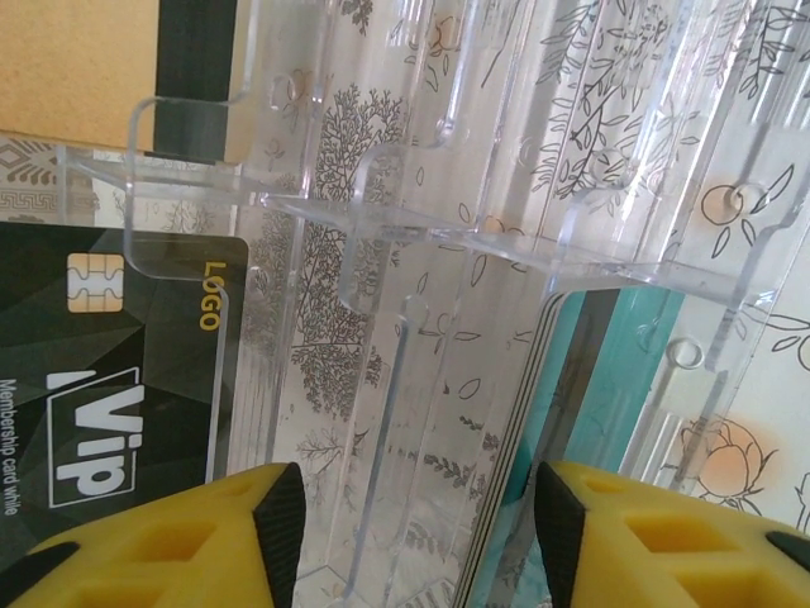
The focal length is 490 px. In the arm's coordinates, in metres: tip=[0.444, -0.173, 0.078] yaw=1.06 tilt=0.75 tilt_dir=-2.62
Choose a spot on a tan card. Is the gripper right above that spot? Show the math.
Tan card: at (77, 63)
Spot straight below the gripper: (547, 409)
Gap right in the image ≈ -0.033 m
Gap up in the image ≈ 0.074 m
Image right, in the arm's axes = (cos(yaw), sin(yaw)) = (cos(1.06), sin(1.06)) = (0.489, 0.872)
Image up, in the arm's axes = (-sin(yaw), cos(yaw)) = (-0.872, 0.489)
Move = gap right × image right + gap up × image up = -0.033 × (0.489, 0.872) + 0.074 × (-0.872, 0.489) = (-0.081, 0.007) m
New position = tip + move = (0.444, -0.173) + (-0.081, 0.007) = (0.363, -0.166) m
Distance to move = √((-0.081)² + 0.007²) = 0.081 m
Lined up (within 0.02 m)? 0.081 ≥ 0.02, so no
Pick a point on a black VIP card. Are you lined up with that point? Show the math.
Black VIP card: at (114, 367)
Spot straight below the gripper: (547, 409)
Gap right in the image ≈ -0.046 m
Gap up in the image ≈ 0.023 m
Image right, in the arm's axes = (cos(yaw), sin(yaw)) = (cos(1.06), sin(1.06)) = (0.489, 0.872)
Image up, in the arm's axes = (-sin(yaw), cos(yaw)) = (-0.872, 0.489)
Move = gap right × image right + gap up × image up = -0.046 × (0.489, 0.872) + 0.023 × (-0.872, 0.489) = (-0.043, -0.029) m
New position = tip + move = (0.444, -0.173) + (-0.043, -0.029) = (0.401, -0.202) m
Distance to move = √((-0.043)² + (-0.029)²) = 0.052 m
Lined up (within 0.02 m)? 0.052 ≥ 0.02, so no
